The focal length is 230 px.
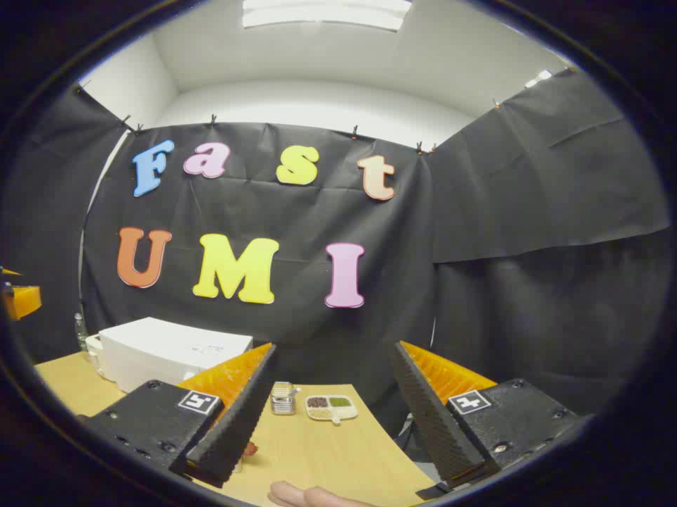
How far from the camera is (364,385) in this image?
885 mm

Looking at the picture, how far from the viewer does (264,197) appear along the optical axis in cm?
95.1

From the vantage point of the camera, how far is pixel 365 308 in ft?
3.11

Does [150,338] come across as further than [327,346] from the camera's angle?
No

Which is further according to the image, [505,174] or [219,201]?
[219,201]

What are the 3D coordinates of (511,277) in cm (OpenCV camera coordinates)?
(58.5, 8.5, 59.0)

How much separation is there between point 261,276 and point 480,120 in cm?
129.3

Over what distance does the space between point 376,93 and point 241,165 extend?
1.38m

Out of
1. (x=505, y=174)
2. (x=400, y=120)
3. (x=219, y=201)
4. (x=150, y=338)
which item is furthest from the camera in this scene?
(x=400, y=120)

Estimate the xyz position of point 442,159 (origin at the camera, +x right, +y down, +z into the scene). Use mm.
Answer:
(553, -566, 1006)

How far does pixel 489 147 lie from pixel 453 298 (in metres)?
0.76

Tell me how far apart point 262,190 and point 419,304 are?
93.3 cm

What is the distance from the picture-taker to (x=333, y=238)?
3.234 feet

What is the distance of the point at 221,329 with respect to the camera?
2.637ft

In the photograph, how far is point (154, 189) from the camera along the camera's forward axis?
2.459 feet

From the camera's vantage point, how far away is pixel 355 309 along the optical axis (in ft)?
3.09

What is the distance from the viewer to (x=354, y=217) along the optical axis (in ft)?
3.34

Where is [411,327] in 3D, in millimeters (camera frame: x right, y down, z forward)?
(338, 385, 946)

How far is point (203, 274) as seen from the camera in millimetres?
820

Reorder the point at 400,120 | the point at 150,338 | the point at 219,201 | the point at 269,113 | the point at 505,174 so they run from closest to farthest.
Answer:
the point at 150,338
the point at 505,174
the point at 219,201
the point at 269,113
the point at 400,120

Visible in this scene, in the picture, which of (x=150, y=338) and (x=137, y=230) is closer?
(x=150, y=338)

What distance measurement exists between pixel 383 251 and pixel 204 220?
2.681 feet

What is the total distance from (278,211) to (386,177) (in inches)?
22.44
